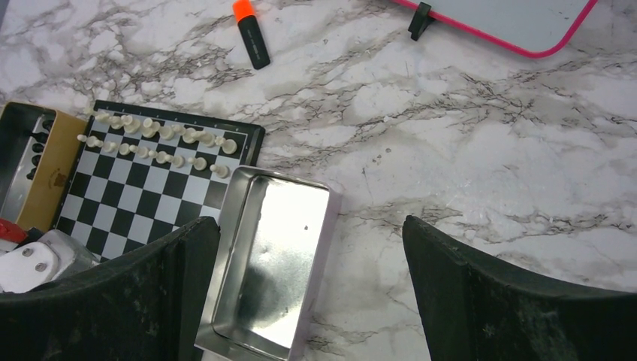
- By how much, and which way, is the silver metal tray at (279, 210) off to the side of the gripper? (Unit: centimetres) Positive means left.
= 4.1
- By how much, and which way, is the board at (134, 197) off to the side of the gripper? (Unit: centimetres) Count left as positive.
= 23.6
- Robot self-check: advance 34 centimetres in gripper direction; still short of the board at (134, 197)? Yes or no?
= no
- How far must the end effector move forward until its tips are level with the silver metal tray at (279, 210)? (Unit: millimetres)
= 136
